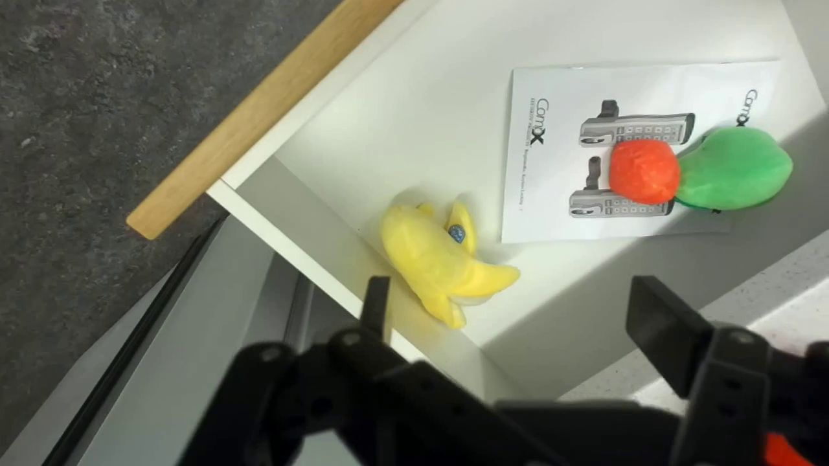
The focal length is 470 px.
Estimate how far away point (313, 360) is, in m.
0.116
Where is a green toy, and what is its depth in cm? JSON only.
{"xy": [735, 169], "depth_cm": 35.3}
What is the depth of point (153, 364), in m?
0.575
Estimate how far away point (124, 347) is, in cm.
71.7
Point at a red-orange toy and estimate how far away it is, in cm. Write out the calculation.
Position in the image: (644, 171)
Opposite edges: (644, 139), (644, 204)
Apparent size = 204 - 139 = 65 px
True size ≈ 5.0 cm
Depth = focal length * true size / apparent size = 470 * 5.0 / 65 = 36.2 cm
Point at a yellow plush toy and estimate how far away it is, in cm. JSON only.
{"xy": [431, 259], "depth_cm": 37.3}
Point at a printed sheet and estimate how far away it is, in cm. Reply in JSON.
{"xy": [537, 213], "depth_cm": 41.1}
